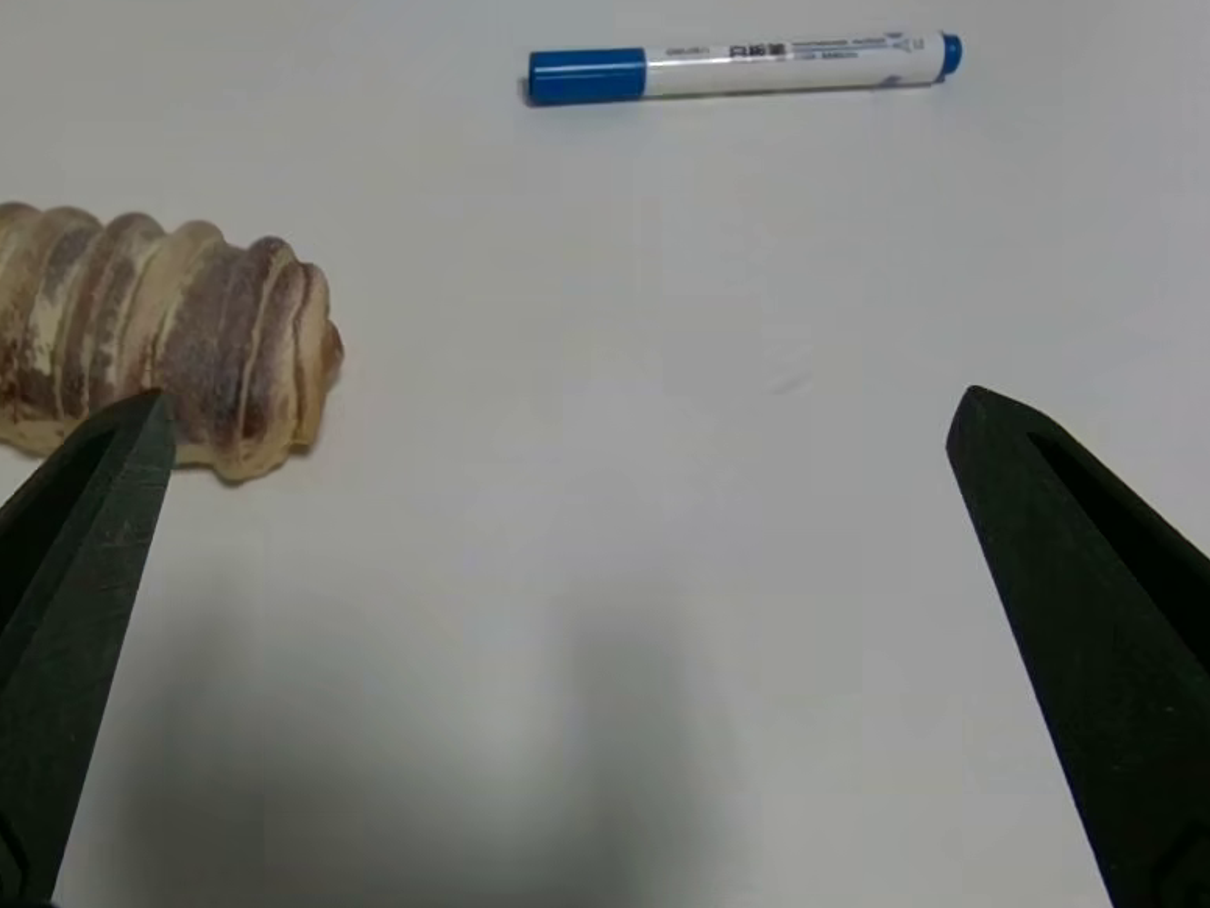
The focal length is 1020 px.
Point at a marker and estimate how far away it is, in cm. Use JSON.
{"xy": [736, 64], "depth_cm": 34.4}
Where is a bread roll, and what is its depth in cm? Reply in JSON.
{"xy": [52, 325], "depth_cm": 25.0}
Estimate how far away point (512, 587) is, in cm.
25.1
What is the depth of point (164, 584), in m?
0.25
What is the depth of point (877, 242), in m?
0.32
